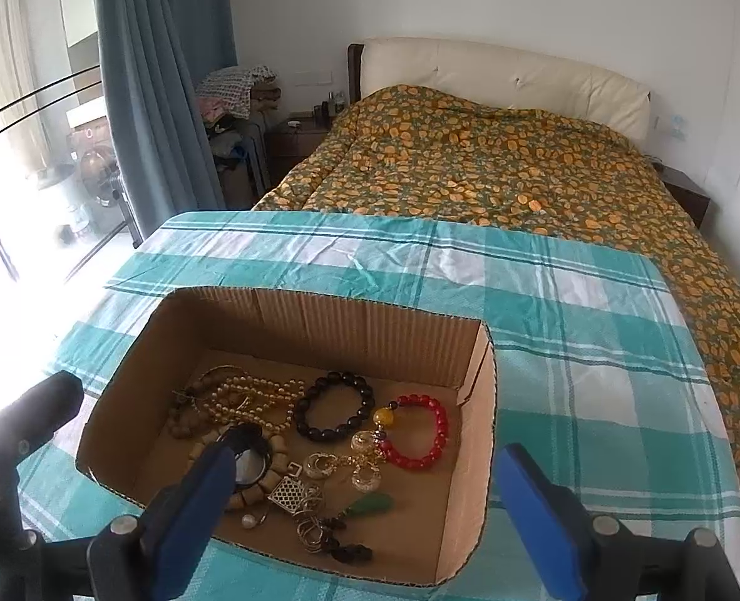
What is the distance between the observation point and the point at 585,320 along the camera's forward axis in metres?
0.416

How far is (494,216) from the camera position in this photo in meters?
1.160

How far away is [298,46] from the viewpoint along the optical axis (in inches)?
77.99

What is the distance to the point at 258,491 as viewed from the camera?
10.39 inches

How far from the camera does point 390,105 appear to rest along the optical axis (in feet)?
5.799

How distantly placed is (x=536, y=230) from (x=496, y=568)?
1.077 metres

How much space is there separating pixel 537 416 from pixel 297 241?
407 mm

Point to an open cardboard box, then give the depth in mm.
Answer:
[471, 469], 244 mm

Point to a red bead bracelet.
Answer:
(429, 429)

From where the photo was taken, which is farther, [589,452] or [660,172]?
[660,172]

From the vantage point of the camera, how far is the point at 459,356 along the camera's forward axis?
0.318 meters

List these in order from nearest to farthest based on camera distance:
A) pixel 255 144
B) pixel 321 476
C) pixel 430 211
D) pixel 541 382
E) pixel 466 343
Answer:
pixel 321 476
pixel 466 343
pixel 541 382
pixel 430 211
pixel 255 144

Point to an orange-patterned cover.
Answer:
(526, 182)

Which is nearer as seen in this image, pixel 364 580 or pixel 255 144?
pixel 364 580

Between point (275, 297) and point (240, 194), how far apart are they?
2.055m

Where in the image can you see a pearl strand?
[246,393]

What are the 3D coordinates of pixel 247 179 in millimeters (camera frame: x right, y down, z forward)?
(-724, -734, 2153)

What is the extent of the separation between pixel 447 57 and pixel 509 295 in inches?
72.79

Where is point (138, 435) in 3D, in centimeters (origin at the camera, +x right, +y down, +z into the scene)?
(-21.1, 11.7, 28.7)

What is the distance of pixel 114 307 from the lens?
1.544ft

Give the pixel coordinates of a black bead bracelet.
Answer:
[337,405]

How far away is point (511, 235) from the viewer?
564 mm
